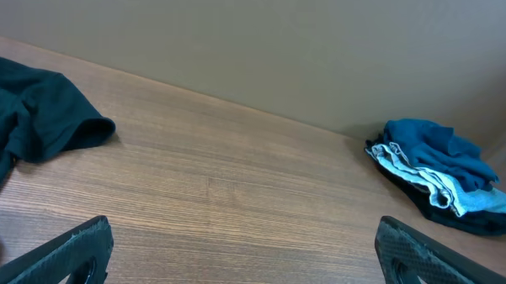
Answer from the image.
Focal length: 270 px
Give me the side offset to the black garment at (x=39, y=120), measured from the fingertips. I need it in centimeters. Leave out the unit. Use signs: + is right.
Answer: -26.6
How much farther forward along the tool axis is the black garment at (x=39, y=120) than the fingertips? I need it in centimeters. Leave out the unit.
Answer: 24.8
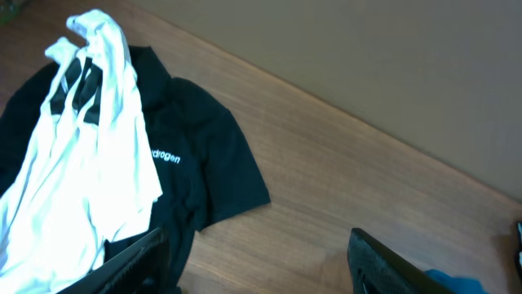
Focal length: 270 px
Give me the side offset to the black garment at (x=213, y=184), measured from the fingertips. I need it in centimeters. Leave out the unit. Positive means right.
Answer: -7.6
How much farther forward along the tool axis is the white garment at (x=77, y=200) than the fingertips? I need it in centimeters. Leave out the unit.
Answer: 20.0
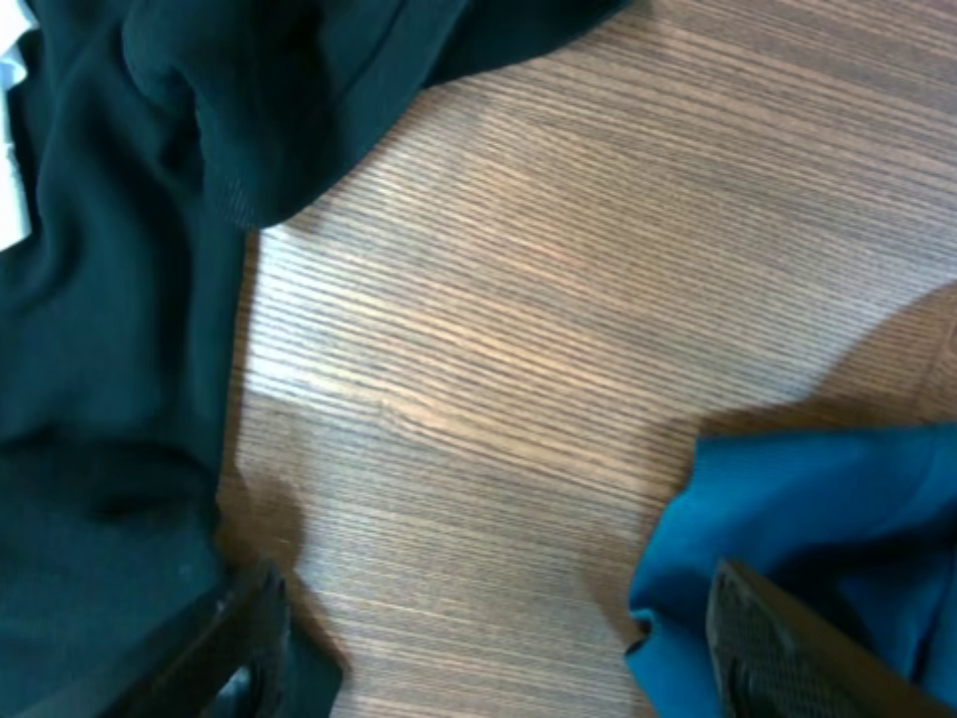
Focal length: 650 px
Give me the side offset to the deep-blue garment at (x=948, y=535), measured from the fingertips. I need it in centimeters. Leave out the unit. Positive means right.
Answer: 14.0
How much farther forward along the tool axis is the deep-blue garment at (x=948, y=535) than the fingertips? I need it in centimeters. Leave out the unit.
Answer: 8.5
